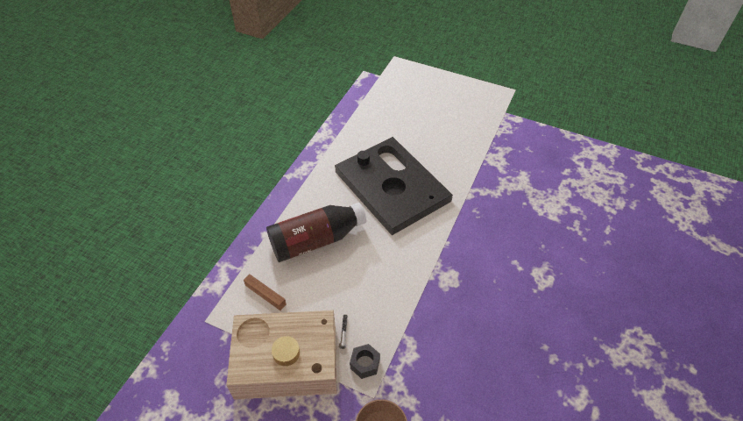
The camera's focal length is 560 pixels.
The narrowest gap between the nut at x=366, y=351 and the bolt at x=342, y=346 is 11 mm.
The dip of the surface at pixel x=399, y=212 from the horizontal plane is 0 deg.
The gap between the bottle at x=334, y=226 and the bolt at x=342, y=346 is 100 mm.
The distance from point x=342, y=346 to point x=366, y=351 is 33 mm.
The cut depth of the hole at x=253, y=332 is 6 mm.
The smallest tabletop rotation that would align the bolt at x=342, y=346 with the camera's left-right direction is 87 deg.
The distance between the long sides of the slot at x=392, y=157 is 28 mm.
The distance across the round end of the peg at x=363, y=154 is 19 mm.
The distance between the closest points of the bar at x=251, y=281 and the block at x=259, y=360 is 26 mm.
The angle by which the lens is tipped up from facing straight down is 39 deg.
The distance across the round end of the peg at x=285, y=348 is 30 mm.
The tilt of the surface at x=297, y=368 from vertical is 89 deg.
